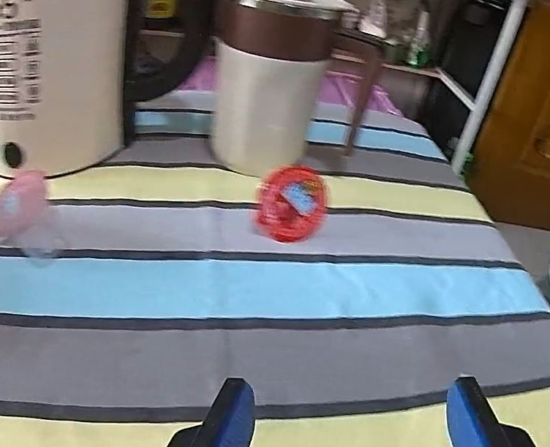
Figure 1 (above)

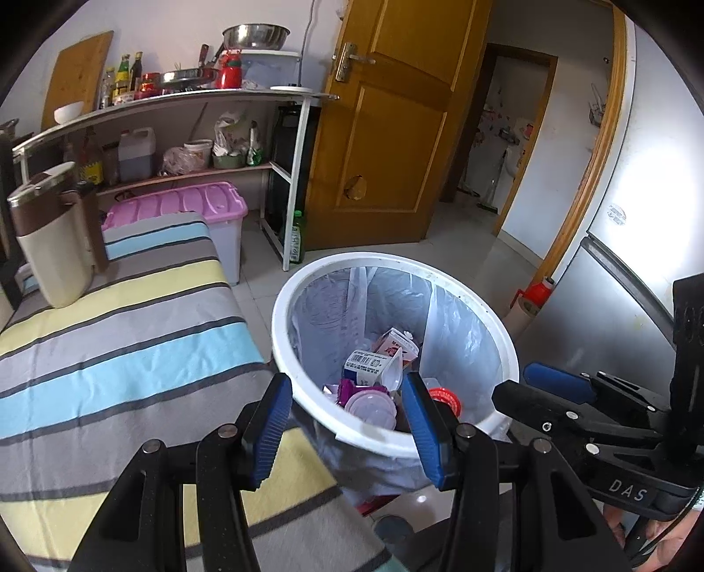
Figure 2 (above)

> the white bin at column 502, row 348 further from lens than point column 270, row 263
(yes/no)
No
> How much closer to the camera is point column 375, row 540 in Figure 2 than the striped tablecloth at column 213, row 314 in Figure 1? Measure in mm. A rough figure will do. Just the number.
115
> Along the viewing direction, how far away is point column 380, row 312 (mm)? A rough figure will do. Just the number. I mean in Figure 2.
373
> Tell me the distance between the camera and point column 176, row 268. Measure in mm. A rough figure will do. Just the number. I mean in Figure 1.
252
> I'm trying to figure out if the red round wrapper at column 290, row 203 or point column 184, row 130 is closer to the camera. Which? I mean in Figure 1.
red round wrapper at column 290, row 203
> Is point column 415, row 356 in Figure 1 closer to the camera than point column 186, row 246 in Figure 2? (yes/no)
Yes
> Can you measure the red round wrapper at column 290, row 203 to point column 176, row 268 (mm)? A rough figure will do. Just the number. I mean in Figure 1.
80
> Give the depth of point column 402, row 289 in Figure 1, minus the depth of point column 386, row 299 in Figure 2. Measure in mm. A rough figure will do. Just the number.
-100
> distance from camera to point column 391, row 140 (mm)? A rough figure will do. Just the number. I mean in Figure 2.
1059
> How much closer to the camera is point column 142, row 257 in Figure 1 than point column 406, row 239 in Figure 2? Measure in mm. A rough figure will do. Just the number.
1307
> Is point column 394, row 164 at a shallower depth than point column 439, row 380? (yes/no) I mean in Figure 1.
No
